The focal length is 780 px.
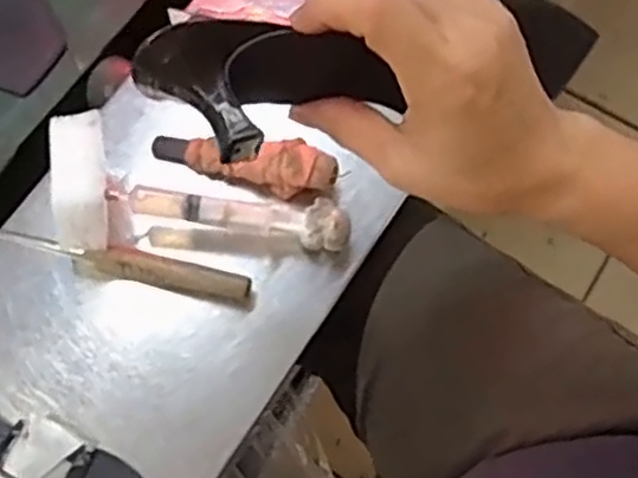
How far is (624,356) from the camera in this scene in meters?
0.494

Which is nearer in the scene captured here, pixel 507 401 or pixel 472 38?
pixel 472 38

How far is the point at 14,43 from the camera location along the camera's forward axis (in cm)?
54.2

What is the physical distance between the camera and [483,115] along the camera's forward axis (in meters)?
0.304

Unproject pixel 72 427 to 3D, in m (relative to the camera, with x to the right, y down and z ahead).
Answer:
(-0.137, 0.105, 0.430)

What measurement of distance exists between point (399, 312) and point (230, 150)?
0.232 metres

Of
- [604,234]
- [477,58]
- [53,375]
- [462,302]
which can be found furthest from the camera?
[462,302]

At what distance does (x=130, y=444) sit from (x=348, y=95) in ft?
0.761

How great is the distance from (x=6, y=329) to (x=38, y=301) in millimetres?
24

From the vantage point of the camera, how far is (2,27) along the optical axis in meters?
0.546

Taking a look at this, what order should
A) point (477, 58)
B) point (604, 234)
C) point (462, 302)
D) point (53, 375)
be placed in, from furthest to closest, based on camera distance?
point (462, 302)
point (53, 375)
point (604, 234)
point (477, 58)

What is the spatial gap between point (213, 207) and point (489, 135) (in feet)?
0.633

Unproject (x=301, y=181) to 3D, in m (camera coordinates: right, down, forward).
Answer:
(-0.011, -0.035, 0.467)

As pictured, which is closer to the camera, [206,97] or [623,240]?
[206,97]

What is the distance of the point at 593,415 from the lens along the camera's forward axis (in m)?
0.458

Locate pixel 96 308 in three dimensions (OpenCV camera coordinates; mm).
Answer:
(-133, 41, 460)

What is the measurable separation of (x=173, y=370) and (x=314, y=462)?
37.1 cm

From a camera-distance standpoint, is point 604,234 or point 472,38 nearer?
point 472,38

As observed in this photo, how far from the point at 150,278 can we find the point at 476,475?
22.6 centimetres

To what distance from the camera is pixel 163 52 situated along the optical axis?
0.301 metres

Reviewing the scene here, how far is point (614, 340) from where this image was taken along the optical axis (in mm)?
503

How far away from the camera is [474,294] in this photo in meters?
0.489

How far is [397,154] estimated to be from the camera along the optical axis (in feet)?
1.088
